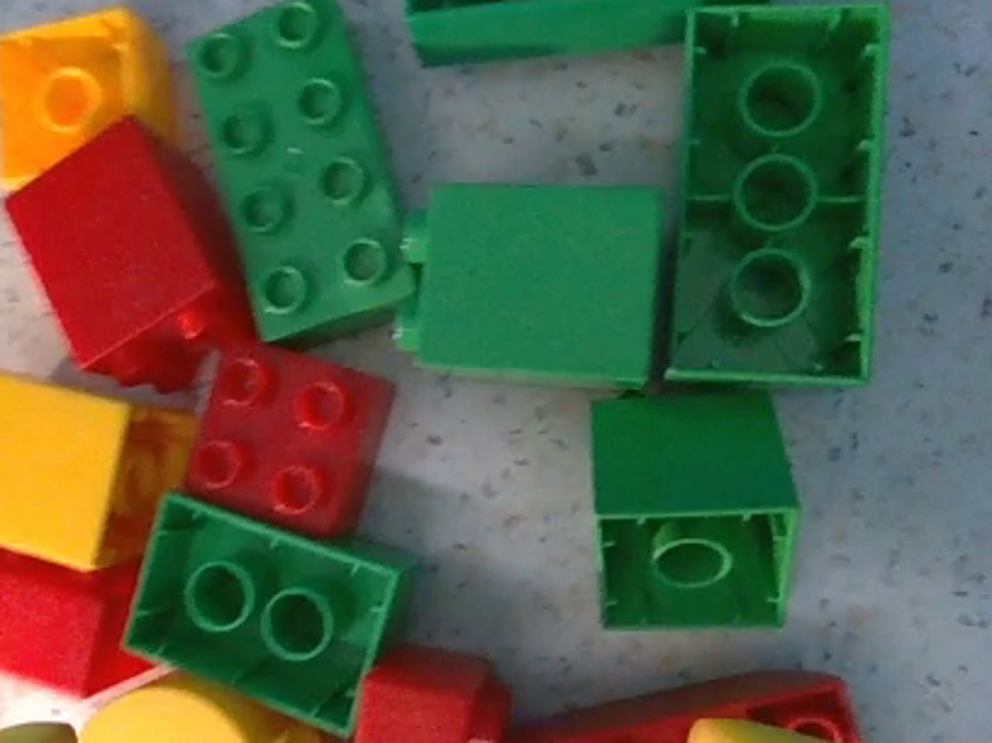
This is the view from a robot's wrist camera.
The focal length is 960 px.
What length does the small green plastic brick at (788, 79) have? 6.3 cm
Can the hand, opened 5.3 cm, get around the small green plastic brick at (788, 79)? yes
Does the red lego at (123, 230) measure less than 2.1 cm from side to side? no
How far back from the lens is the red lego at (123, 230)? 17.6 cm
So how far is the red lego at (123, 230) from the small green plastic brick at (788, 79)? 12.0 cm
